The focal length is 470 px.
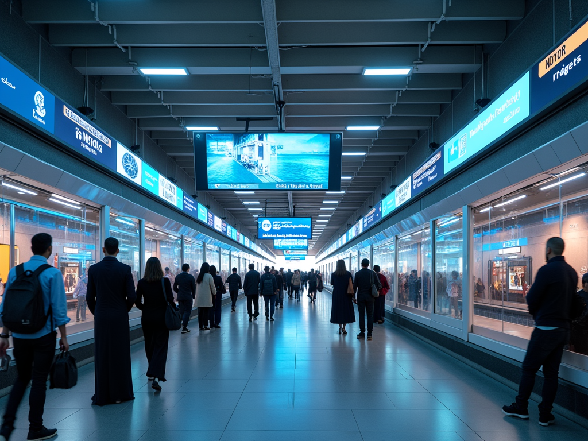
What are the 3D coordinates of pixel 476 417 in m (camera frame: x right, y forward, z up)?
(1.69, 4.36, -1.81)

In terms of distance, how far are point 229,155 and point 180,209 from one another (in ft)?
16.6

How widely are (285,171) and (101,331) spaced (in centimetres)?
429

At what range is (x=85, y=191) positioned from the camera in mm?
6926

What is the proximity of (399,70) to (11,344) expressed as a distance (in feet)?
20.8

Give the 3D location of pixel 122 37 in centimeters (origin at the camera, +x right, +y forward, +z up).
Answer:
(-229, 629, 243)

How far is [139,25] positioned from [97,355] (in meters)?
4.23

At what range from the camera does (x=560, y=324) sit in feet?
13.4

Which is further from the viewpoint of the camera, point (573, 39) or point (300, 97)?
point (300, 97)

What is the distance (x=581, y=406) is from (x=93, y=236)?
23.0ft

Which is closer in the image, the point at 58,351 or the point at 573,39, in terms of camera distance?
the point at 573,39

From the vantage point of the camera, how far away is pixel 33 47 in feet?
19.4

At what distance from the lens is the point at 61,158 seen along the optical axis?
6473 millimetres

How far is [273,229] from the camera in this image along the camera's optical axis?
18.4m

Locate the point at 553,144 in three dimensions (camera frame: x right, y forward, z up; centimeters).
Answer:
(248, 453, 73)

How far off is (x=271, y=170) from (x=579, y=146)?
4.91 metres

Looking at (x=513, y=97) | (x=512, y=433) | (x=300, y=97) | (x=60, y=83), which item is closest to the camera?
(x=512, y=433)

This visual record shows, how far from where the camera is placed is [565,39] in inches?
170

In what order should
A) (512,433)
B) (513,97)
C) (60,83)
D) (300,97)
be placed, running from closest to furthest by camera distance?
(512,433)
(513,97)
(60,83)
(300,97)

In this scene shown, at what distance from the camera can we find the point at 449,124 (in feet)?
28.3

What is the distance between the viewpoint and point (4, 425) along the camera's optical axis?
3.42 meters

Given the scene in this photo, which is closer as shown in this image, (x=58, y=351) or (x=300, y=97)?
(x=58, y=351)

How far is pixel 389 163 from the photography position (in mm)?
13703
